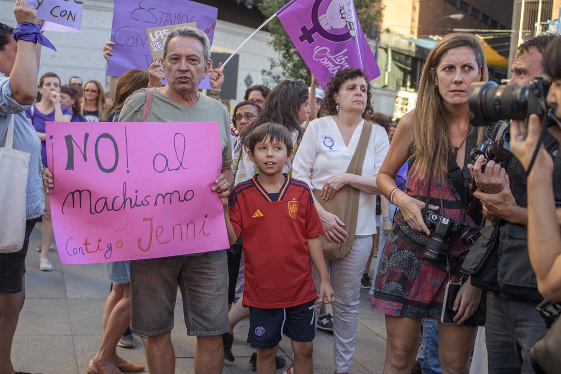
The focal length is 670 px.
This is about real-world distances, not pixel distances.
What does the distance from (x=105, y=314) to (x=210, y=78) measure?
2529 millimetres

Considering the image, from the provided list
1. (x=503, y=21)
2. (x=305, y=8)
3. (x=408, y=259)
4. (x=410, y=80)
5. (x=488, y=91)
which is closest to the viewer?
(x=488, y=91)

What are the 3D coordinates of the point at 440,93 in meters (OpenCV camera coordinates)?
(0.82, -0.48, 3.44)

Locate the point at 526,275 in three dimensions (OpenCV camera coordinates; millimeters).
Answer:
(990, 355, 2673)

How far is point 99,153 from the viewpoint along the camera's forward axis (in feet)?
11.4

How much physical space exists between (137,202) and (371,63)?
11.3ft

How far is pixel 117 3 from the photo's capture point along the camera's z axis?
609cm

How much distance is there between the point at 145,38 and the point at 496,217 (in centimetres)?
429

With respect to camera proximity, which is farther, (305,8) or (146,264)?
(305,8)

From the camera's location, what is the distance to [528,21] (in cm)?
2668

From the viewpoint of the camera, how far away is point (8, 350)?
3.93 meters

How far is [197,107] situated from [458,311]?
5.78 feet

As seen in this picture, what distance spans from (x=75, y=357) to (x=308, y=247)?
1.99 meters

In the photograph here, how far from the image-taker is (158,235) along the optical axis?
3.51 meters

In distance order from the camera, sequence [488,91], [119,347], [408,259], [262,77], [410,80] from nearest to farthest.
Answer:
1. [488,91]
2. [408,259]
3. [119,347]
4. [262,77]
5. [410,80]

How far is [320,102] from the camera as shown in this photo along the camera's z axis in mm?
7370

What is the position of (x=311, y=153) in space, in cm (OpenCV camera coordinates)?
(22, -24, 472)

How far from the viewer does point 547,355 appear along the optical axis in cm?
181

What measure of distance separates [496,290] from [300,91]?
9.47 feet

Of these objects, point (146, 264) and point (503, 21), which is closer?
point (146, 264)

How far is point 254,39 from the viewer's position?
79.0 feet

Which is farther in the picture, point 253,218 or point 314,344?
point 314,344

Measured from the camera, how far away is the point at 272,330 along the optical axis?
144 inches
